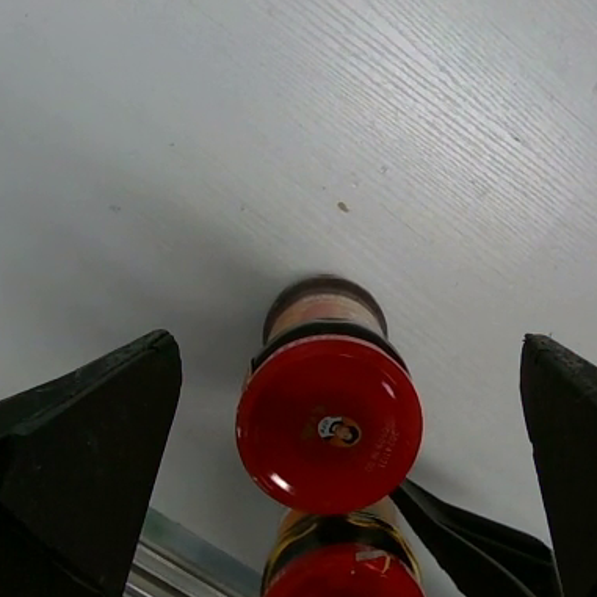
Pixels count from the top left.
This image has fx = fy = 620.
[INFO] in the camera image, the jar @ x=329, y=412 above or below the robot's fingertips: below
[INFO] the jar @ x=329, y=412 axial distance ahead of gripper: 1.8 cm
